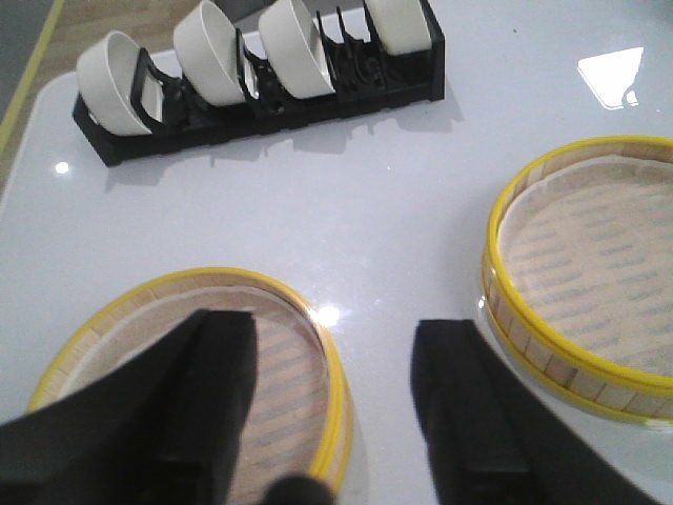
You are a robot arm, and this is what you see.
Camera distance of the spot at x=352, y=122? Roughly is fine.
60 cm
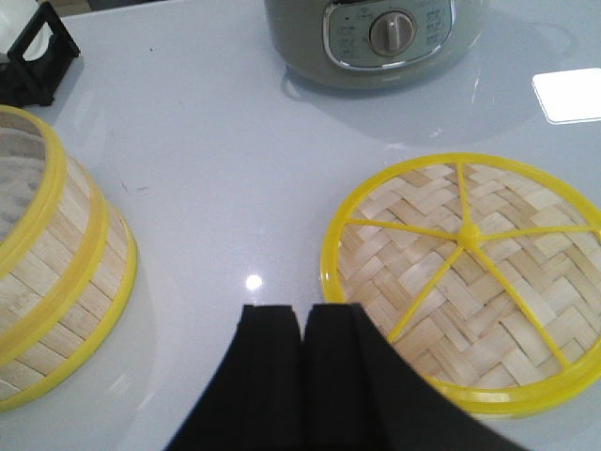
Camera distance of the spot at x=74, y=219? Roughly is fine.
34 cm
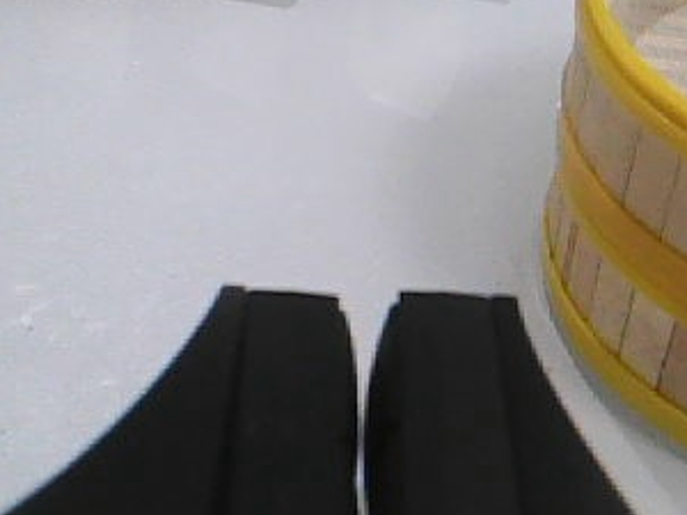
Camera distance of the spot at x=195, y=108? Roughly is fine.
54 cm
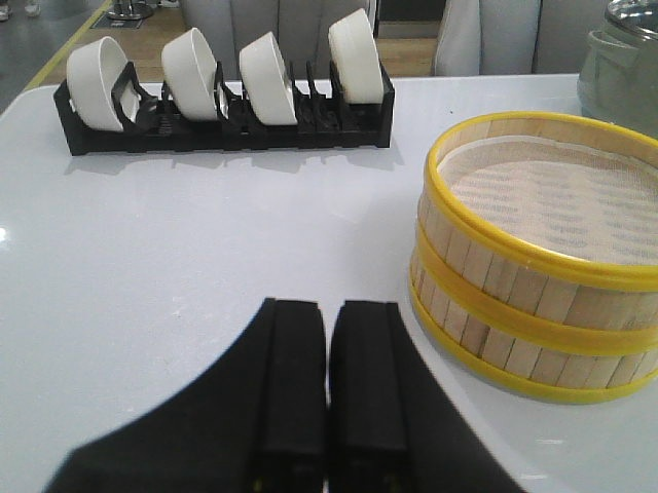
Camera distance of the spot at x=112, y=164? Roughly is fine.
62 cm
